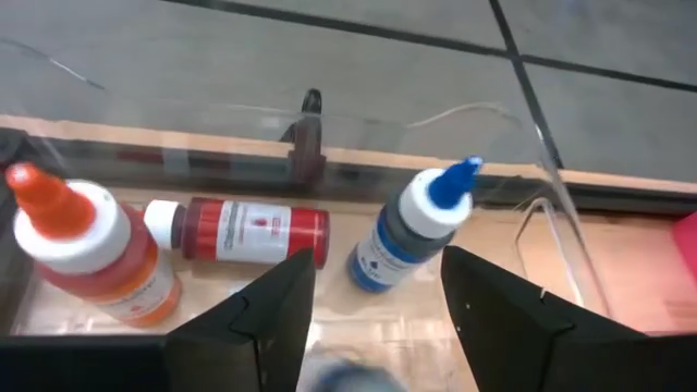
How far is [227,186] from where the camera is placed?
0.224 meters

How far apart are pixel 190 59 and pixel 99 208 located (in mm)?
1580

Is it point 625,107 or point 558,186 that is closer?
point 558,186

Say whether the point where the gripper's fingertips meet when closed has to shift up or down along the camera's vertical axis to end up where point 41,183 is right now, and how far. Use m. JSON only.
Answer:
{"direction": "up", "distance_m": 0.024}

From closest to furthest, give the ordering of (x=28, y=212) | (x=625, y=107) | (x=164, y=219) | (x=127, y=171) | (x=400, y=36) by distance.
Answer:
1. (x=28, y=212)
2. (x=164, y=219)
3. (x=127, y=171)
4. (x=400, y=36)
5. (x=625, y=107)

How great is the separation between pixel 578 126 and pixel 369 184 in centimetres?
200.0

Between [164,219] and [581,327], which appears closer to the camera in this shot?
[581,327]

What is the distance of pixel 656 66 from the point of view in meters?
2.342

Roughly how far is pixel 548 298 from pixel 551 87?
7.358 ft

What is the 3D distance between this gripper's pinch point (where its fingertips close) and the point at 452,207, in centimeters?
5.3

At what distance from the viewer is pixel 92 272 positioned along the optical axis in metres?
0.122

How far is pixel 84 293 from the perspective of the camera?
0.427ft

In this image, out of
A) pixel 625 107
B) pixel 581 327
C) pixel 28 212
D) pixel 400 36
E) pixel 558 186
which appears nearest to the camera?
pixel 581 327

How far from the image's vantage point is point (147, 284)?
15.1cm

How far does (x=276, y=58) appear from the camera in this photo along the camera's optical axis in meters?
1.574

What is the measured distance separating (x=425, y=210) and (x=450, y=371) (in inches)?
4.89

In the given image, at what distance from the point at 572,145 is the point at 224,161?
1.940 metres

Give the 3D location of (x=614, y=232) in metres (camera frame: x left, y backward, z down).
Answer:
(-0.231, -0.306, 0.029)

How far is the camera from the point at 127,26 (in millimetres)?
1466

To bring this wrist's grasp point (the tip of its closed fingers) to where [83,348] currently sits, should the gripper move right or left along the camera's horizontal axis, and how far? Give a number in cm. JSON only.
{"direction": "left", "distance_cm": 3.6}

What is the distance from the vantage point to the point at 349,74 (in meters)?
1.629

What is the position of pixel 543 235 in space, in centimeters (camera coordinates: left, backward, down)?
(-15.6, -28.4, 2.9)

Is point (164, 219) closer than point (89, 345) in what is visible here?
No

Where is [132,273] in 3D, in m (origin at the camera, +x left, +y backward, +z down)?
(0.085, -0.136, 0.029)

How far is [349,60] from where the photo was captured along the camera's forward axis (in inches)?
65.88

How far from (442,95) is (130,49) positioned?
137.3 cm

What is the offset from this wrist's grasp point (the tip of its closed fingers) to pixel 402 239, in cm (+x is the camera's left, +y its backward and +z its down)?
(-1.4, -5.3, -0.1)
